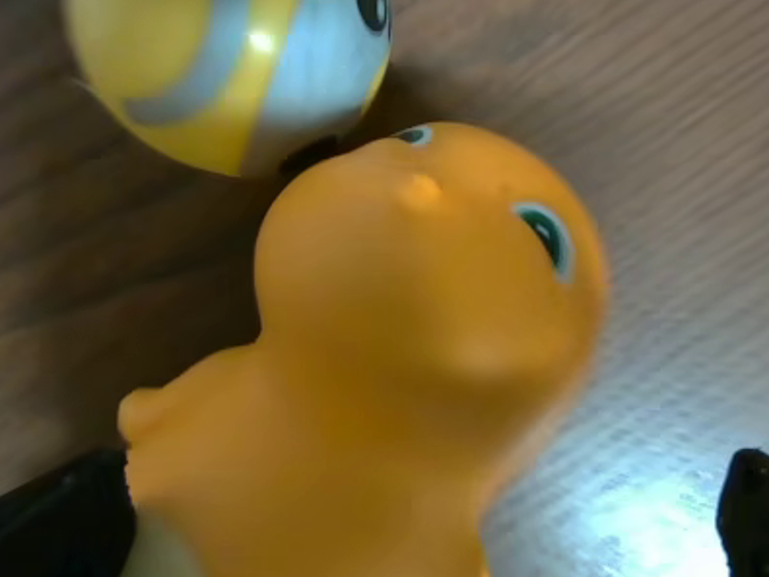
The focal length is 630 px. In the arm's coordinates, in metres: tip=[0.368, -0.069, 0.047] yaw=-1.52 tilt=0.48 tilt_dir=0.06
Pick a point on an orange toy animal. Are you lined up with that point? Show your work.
Orange toy animal: at (331, 445)
Where the gripper would land: (410, 483)
Offset right in the image ≈ -0.013 m
Offset up in the image ≈ 0.006 m
Image right, in the arm's axes = (cos(yaw), sin(yaw)) = (cos(-1.52), sin(-1.52)) = (0.051, -0.999)
Image up, in the arm's axes = (-sin(yaw), cos(yaw)) = (0.999, 0.051)
Move = offset right * image right + offset up * image up = -0.013 * (0.051, -0.999) + 0.006 * (0.999, 0.051) = (0.005, 0.013) m
Target = tip + move = (0.368, -0.069) + (0.005, 0.013) = (0.373, -0.056) m
Length of the move = sqrt(0.005^2 + 0.013^2) = 0.014 m
Lined up (within 0.02 m)? 0.014 < 0.02, so yes
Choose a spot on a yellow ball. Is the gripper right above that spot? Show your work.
Yellow ball: at (228, 0)
Where the gripper would land: (410, 483)
Offset right in the image ≈ -0.027 m
Offset up in the image ≈ 0.072 m
Image right, in the arm's axes = (cos(yaw), sin(yaw)) = (cos(-1.52), sin(-1.52)) = (0.051, -0.999)
Image up, in the arm's axes = (-sin(yaw), cos(yaw)) = (0.999, 0.051)
Move = offset right * image right + offset up * image up = -0.027 * (0.051, -0.999) + 0.072 * (0.999, 0.051) = (0.071, 0.031) m
Target = tip + move = (0.368, -0.069) + (0.071, 0.031) = (0.439, -0.038) m
Length of the move = sqrt(0.071^2 + 0.031^2) = 0.077 m
Lined up (within 0.02 m)? 0.077 >= 0.02, so no
